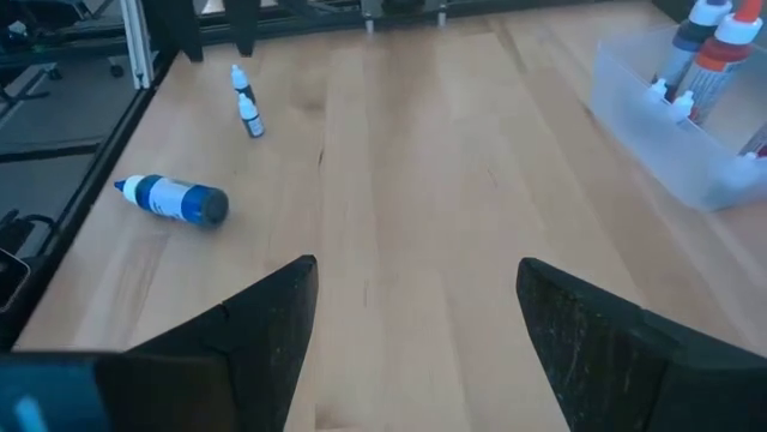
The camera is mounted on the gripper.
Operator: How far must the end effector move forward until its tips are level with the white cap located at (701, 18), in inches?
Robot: To be level with the white cap located at (701, 18), the gripper must still advance 11.7 inches.
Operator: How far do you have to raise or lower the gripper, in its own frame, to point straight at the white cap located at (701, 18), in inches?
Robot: The TCP, moving up or down in the end effector's frame to center on the white cap located at (701, 18), needs to go 3.9 inches up.
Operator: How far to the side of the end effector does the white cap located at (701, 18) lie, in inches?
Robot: Measured left/right from the fingertips, the white cap located at (701, 18) sits 11.1 inches to the right.
